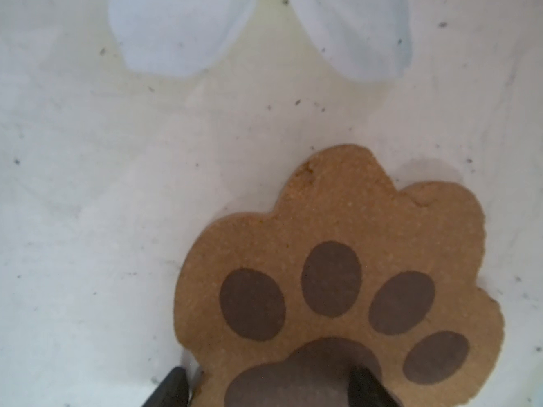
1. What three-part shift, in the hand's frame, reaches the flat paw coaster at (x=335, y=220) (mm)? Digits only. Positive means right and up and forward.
(23, 49, 18)
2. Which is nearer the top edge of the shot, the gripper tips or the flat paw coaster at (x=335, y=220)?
the flat paw coaster at (x=335, y=220)
